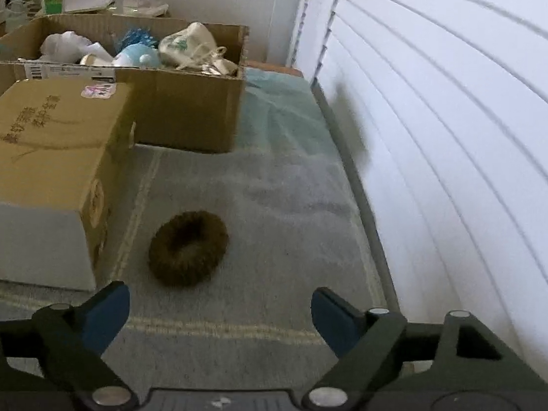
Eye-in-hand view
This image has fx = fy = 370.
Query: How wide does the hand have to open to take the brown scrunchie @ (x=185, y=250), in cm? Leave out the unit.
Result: 4.2
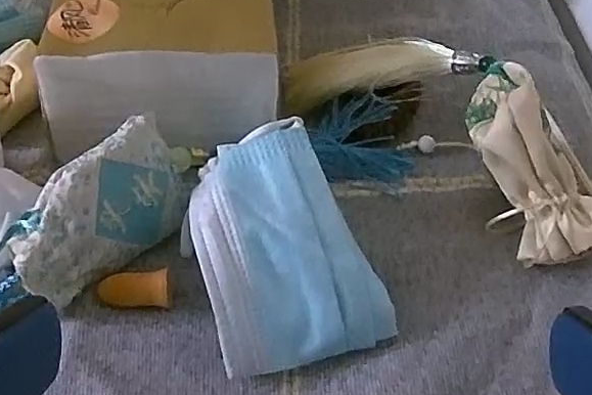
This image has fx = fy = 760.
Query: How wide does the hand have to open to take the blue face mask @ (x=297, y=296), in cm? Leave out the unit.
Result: 5.2
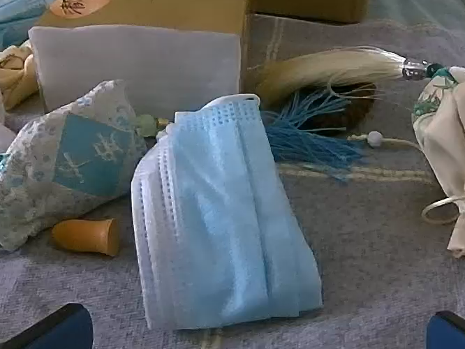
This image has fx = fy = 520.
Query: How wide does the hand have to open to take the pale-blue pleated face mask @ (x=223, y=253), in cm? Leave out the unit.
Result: 5.3
